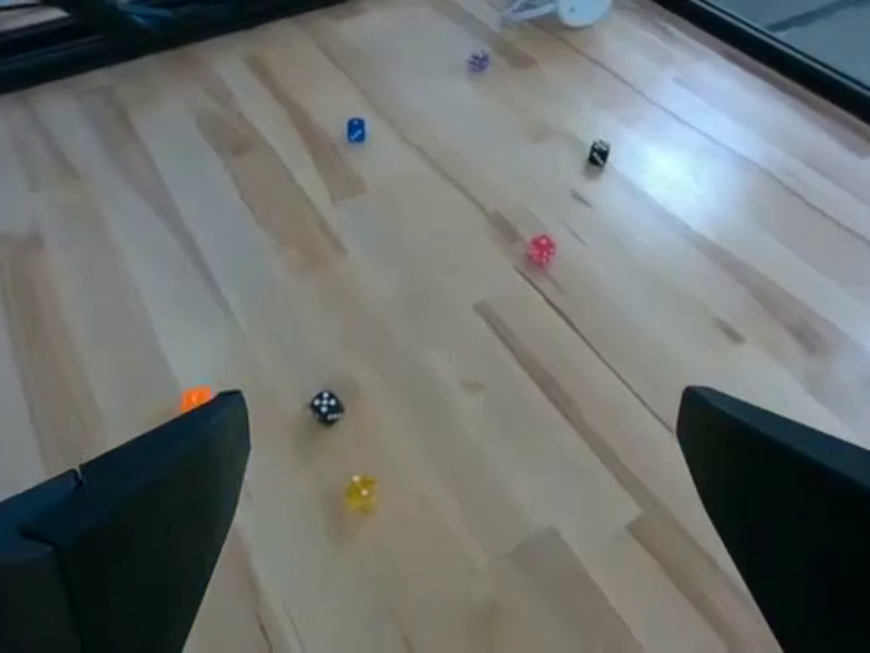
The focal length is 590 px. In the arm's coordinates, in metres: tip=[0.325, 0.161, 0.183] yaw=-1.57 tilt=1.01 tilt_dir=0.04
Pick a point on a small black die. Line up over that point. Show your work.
Small black die: at (325, 401)
Spot straight below the gripper: (474, 626)
Gap right in the picture ≈ -0.076 m
Gap up in the picture ≈ 0.107 m
Picture right, in the arm's axes = (cos(yaw), sin(yaw)) = (cos(-1.57), sin(-1.57)) = (0.001, -1.000)
Picture up, in the arm's axes = (-sin(yaw), cos(yaw)) = (1.000, 0.001)
Move = gap right × picture right + gap up × picture up = -0.076 × (0.001, -1.000) + 0.107 × (1.000, 0.001) = (0.107, 0.076) m
Target = tip + move = (0.325, 0.161) + (0.107, 0.076) = (0.432, 0.237) m
Distance to move = √(0.107² + 0.076²) = 0.131 m
Already lined up (within 0.02 m)? 0.131 ≥ 0.02, so no
